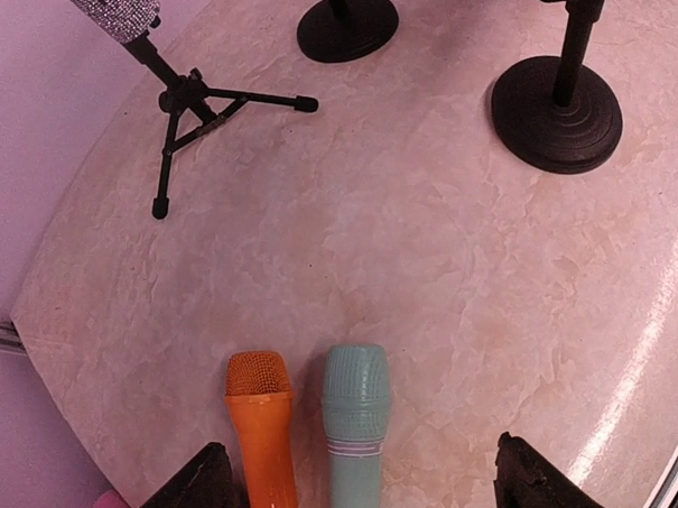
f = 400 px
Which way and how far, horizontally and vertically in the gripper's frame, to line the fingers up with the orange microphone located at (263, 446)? 64 mm left, 124 mm down
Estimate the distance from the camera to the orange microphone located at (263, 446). 238 mm
